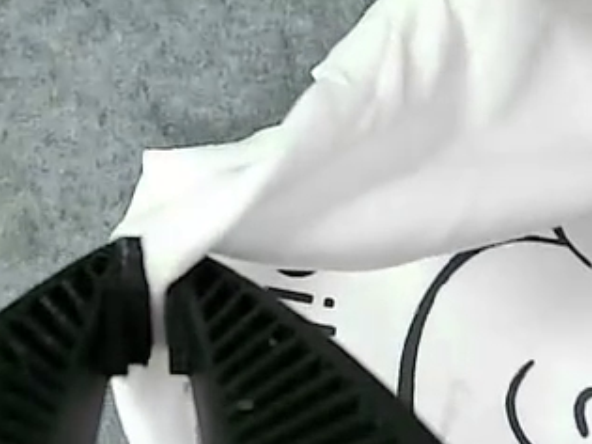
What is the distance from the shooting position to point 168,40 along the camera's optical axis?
0.753 ft

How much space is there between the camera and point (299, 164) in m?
0.14

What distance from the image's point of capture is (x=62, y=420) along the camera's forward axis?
0.312ft

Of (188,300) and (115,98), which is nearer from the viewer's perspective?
(188,300)

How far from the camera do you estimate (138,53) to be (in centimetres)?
23.0

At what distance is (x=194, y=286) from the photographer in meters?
0.12

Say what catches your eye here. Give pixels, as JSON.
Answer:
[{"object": "white shirt", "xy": [510, 172]}]

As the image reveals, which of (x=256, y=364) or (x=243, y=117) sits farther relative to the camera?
(x=243, y=117)

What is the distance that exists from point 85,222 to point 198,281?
115 mm

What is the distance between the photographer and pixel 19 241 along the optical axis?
23.2 cm

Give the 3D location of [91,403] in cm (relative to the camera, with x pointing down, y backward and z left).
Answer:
(2.3, -10.8, 2.6)

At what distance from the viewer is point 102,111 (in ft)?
0.76

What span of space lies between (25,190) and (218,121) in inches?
2.27

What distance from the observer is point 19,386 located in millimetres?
96

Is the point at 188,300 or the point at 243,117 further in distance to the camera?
the point at 243,117

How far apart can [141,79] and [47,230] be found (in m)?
0.05

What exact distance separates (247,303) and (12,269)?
136 mm

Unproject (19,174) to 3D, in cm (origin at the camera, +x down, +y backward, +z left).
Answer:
(-1.3, -23.1, 7.7)
